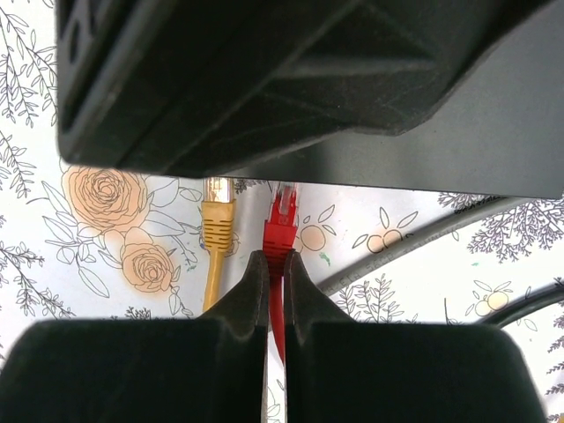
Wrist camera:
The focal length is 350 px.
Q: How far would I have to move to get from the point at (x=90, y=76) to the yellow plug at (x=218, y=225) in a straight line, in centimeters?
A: Roughly 11.7 centimeters in a straight line.
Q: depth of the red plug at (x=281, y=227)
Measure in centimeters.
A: About 13.8 centimeters from the camera.
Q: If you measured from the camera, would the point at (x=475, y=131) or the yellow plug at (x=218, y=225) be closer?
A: It's the point at (x=475, y=131).
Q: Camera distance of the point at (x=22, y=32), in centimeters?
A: Around 14.4 centimeters.
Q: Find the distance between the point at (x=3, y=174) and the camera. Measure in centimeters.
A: About 16.1 centimeters from the camera.
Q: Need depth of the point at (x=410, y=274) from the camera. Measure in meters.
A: It's roughly 0.164 meters from the lens.
